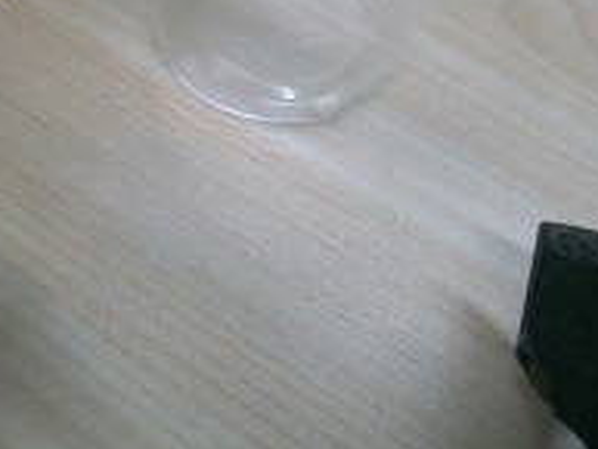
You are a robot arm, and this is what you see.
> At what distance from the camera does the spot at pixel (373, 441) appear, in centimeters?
The spot at pixel (373, 441) sits about 10.0 cm away.
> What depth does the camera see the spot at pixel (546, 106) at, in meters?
It's 0.133 m away.
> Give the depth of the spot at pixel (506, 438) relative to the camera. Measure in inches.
Estimated at 4.0 in.
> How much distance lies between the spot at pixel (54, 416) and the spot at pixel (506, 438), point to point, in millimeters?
Roughly 65 mm in a straight line.
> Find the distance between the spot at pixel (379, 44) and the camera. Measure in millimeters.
It's about 113 mm away.
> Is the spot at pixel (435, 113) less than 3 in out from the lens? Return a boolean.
false
